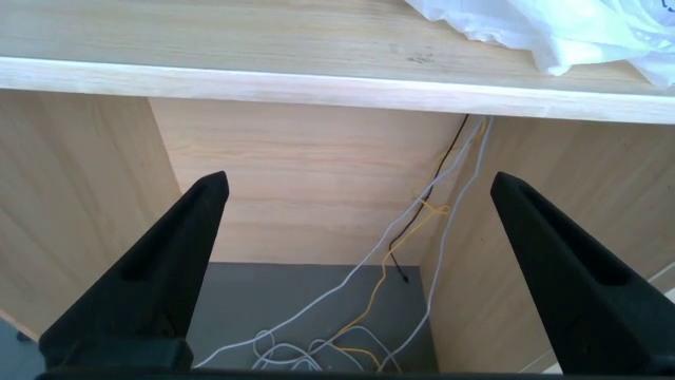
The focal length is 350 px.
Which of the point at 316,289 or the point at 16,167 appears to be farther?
the point at 316,289

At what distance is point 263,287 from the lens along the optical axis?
1103 millimetres

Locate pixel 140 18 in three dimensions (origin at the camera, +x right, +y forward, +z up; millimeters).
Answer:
(-121, 216, 109)

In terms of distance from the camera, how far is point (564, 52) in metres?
0.184

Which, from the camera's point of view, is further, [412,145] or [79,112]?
[412,145]

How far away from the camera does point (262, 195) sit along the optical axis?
0.933 meters

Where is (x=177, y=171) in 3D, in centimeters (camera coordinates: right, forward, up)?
(-39.5, 86.7, 6.0)

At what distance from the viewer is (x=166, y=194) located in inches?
32.55

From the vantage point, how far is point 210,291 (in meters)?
1.082

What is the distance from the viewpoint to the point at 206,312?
103.7cm

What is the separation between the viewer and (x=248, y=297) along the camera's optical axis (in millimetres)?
1081

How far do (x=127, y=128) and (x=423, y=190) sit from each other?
0.681 meters

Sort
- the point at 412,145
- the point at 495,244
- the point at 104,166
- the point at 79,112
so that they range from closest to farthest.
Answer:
the point at 79,112, the point at 104,166, the point at 495,244, the point at 412,145

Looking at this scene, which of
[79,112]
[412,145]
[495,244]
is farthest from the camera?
[412,145]

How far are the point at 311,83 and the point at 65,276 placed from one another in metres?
0.533

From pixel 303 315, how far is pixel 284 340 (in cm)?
9.0

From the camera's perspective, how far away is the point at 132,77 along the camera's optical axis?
0.177m

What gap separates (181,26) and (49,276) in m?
0.455

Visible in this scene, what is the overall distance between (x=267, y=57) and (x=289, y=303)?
0.980 metres

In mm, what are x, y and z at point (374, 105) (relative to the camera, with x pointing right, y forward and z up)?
(19, 185, 47)

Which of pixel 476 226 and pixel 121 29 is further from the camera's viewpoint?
pixel 476 226

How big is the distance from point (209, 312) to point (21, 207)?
692 millimetres

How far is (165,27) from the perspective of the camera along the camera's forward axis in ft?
0.687
